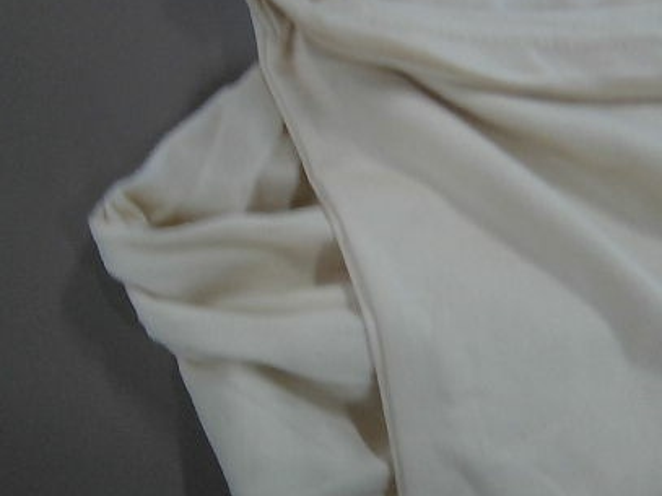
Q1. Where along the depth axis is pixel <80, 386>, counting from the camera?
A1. It's roughly 20.6 cm from the lens.

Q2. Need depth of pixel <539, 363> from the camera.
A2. Depth: 21.5 cm.

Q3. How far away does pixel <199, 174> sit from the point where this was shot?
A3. Close to 22.1 cm.

